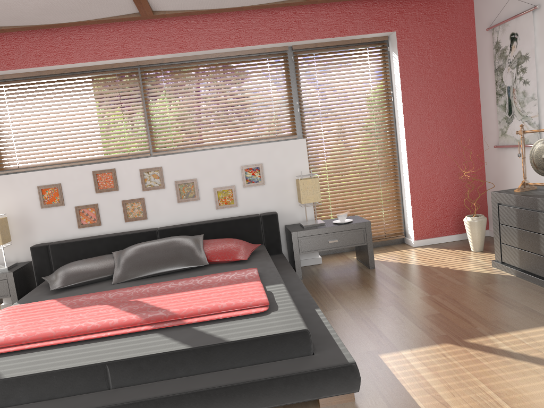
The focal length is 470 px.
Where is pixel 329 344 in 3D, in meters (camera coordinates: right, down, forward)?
(0.28, 0.68, 2.27)

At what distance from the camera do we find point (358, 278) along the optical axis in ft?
12.8

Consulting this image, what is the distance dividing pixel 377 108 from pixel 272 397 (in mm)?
3465

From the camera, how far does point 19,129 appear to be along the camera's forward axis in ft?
14.5

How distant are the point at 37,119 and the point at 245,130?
1.92 m

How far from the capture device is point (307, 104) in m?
4.69

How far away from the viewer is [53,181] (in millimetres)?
4167

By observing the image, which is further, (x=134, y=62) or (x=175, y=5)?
(x=134, y=62)

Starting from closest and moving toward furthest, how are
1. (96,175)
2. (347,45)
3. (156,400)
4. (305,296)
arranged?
(156,400), (305,296), (96,175), (347,45)

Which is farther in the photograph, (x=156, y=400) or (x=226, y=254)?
(x=226, y=254)

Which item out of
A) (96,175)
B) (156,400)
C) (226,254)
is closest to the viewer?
(156,400)

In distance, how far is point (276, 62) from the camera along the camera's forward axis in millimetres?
4550

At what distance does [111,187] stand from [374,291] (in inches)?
96.7

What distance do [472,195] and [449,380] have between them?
2.98m

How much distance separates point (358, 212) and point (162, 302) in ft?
8.71

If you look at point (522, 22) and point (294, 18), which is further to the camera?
point (294, 18)

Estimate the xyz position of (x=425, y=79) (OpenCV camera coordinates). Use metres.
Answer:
(1.48, -1.21, 4.56)

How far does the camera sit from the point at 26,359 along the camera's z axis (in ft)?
7.27

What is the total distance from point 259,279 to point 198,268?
0.79 meters

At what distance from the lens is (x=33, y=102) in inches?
171

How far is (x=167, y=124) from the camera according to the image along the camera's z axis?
177 inches

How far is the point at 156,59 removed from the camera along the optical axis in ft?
14.4

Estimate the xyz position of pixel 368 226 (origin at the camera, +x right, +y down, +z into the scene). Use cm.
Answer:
(84, 20, 408)
